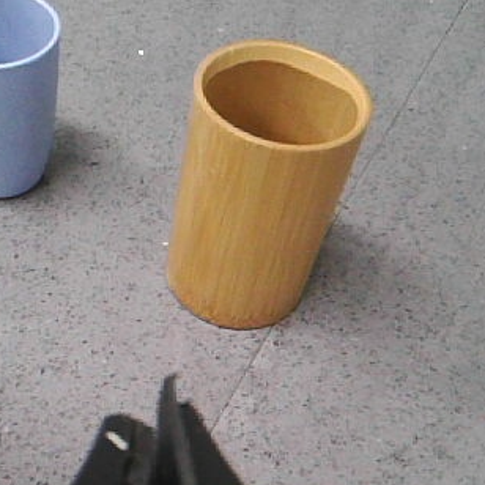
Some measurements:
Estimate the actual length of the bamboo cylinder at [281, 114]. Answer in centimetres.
14.7 centimeters

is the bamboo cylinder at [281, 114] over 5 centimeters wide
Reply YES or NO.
YES

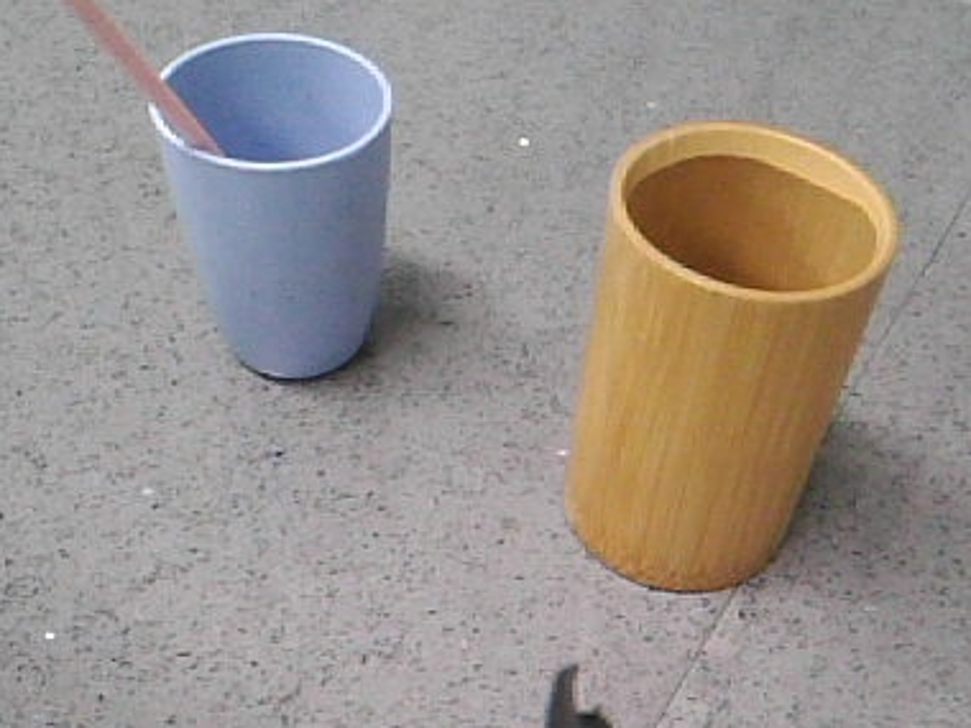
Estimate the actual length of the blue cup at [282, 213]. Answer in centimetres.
11.9 centimeters

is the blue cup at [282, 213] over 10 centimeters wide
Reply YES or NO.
NO

